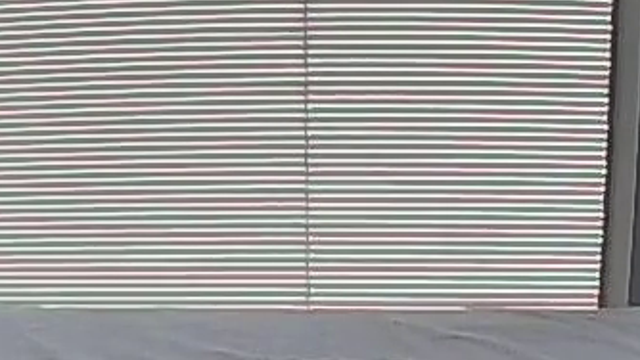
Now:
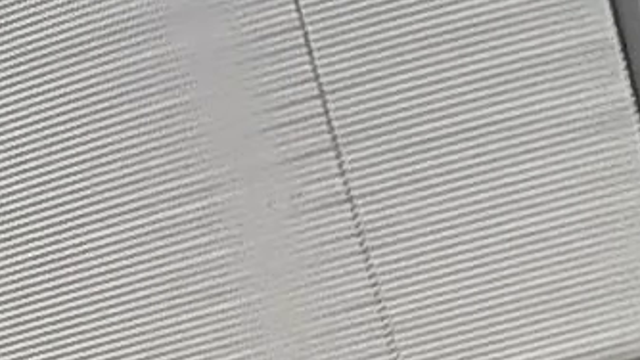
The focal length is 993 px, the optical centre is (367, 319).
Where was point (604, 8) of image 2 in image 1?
out of view
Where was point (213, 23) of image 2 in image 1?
out of view
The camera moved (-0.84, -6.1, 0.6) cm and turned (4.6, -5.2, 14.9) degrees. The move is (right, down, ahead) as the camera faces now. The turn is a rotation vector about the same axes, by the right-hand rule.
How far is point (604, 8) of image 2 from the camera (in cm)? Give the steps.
In image 1: out of view, so can't triangulate
Estimated depth ~ 148.6 cm
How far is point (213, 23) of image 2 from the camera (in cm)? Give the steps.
In image 1: out of view, so can't triangulate
Estimated depth ~ 148.8 cm
